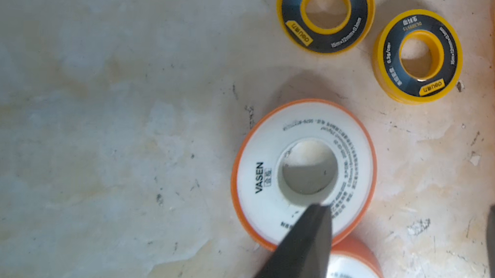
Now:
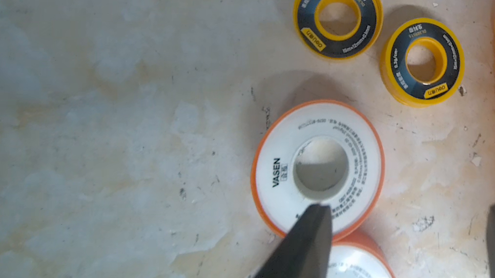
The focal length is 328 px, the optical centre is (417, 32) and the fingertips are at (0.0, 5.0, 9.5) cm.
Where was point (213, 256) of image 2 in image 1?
[194, 265]
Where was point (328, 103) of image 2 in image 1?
[315, 102]
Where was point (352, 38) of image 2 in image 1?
[341, 31]
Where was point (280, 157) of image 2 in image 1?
[263, 161]
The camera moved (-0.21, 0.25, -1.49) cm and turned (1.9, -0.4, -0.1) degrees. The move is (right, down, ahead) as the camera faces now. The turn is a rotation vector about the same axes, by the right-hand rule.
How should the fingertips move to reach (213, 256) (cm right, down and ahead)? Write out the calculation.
Match in image 1: (194, 265)
Lens distortion: small
With the camera's turn undone = (194, 265) rotated by (-1.9, 0.4, 0.1) degrees = (191, 280)
Disparity in y = 280 - 256 = 24 px
Pixels from centre = 280 - 32 = 248 px
Depth = (focal length * move down - pixels from centre * move ahead) / disparity = (328 * 0.25 - 248 * (-1.49)) / 24 = (82 - (-369.52)) / 24 = 451.52 / 24 = 18.8 cm
Right of the camera: about -11.7 cm
Down from the camera: about 12.0 cm
Offset = (right, down, depth) - fingertips = (-11.7, 12.0, 18.8) - (0.0, 5.0, 9.5) = (-11.7, 7.0, 9.3) cm
Between the fingers? no
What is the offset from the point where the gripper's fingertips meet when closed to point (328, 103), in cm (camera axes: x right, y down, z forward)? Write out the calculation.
Match in image 1: (315, 102)
Lens distortion: small
With the camera's turn undone = (315, 102) rotated by (-1.9, 0.4, 0.1) degrees = (317, 113)
Disparity in x = 317 - 328 = -11 px
Pixels from centre = 317 - 417 = -100 px
Depth = (focal length * move right - pixels from centre * move ahead) / disparity = (328 * (-0.21) - (-100) * (-1.49)) / (-11) = (-68.88 - 149) / (-11) = -217.88 / (-11) = 19.8 cm
Right of the camera: about -5.4 cm
Down from the camera: about 4.0 cm
Offset = (right, down, depth) - fingertips = (-5.4, 4.0, 19.8) - (0.0, 5.0, 9.5) = (-5.4, -1.0, 10.3) cm
Between the fingers? no
